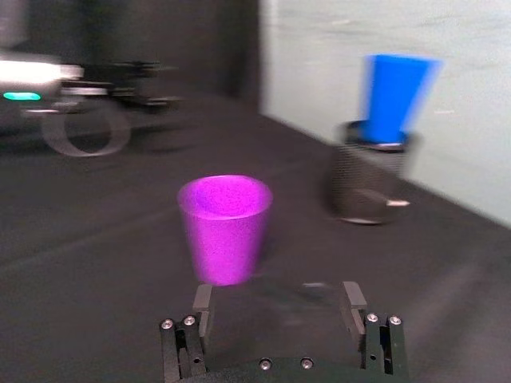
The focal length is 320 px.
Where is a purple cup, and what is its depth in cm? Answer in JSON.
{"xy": [224, 207], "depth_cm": 28.6}
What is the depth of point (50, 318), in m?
0.24
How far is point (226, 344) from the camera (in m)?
0.23
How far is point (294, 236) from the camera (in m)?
0.34
